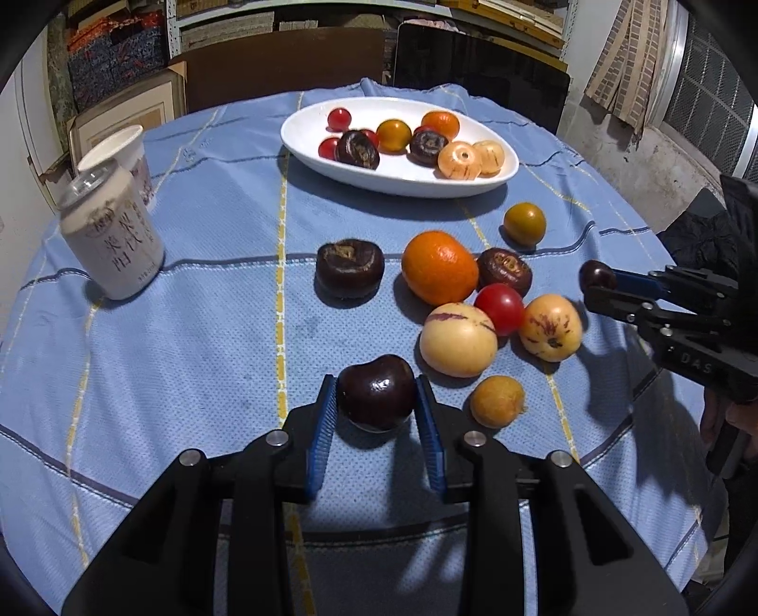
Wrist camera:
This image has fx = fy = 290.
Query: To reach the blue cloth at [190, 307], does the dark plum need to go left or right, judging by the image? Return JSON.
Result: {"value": "left"}
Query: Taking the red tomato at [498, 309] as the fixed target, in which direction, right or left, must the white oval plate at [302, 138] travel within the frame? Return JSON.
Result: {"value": "right"}
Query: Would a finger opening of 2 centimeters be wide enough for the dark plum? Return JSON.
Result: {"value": false}
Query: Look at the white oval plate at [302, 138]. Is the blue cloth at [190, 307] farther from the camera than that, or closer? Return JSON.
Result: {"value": "closer"}
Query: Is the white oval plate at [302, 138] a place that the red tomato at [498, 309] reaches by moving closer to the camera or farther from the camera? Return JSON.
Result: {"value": "farther"}
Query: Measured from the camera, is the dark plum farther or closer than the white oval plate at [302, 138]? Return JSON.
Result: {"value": "closer"}
